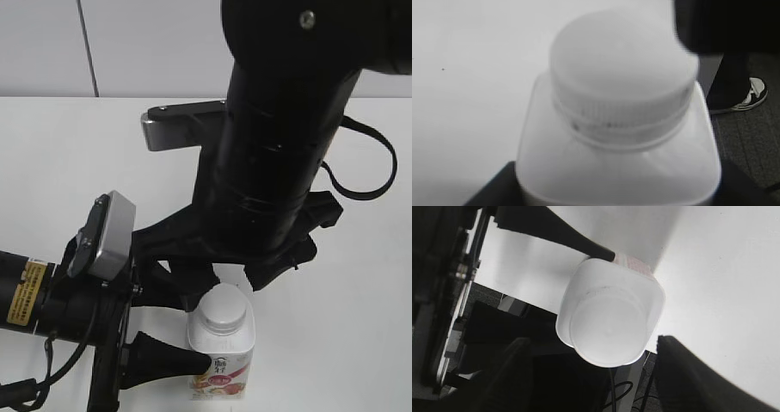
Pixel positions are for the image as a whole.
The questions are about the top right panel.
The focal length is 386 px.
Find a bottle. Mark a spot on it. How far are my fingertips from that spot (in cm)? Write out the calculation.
Where the fingertips would meet: at (619, 191), depth: about 12.0 cm
Bottle: at (619, 177), depth: about 9.8 cm
Ahead = object depth - fingertip depth = 9.8 - 12.0 = -2.2 cm
Right of the fingertips: about -0.1 cm
Down from the fingertips: about -1.0 cm
Distance = sqrt(ahead^2 + right^2 + down^2) = sqrt((-2.2)^2 + (-0.1)^2 + (-1.0)^2) = 2.4 cm
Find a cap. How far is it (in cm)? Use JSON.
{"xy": [623, 75], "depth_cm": 9.3}
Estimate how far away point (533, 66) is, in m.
0.262
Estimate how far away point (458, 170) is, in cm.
20.2
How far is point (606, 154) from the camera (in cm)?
9.9
